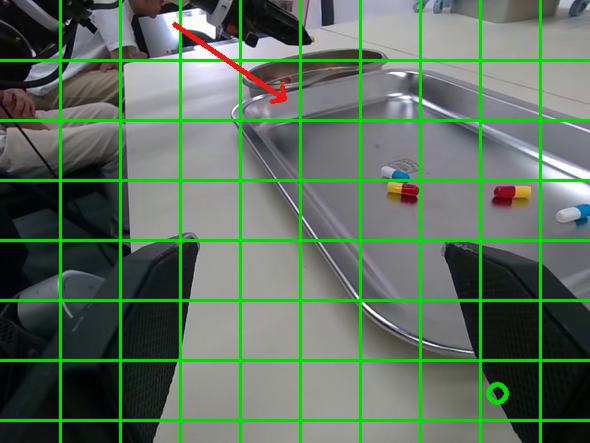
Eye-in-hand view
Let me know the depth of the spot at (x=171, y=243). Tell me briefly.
Maybe 0.088 m.

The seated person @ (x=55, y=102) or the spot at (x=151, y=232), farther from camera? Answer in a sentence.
It's the seated person @ (x=55, y=102).

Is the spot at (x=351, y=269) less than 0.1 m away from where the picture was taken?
No

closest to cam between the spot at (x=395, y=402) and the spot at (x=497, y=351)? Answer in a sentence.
The spot at (x=497, y=351) is closer.

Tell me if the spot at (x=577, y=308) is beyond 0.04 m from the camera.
Yes

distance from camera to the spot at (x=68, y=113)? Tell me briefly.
About 0.945 m.

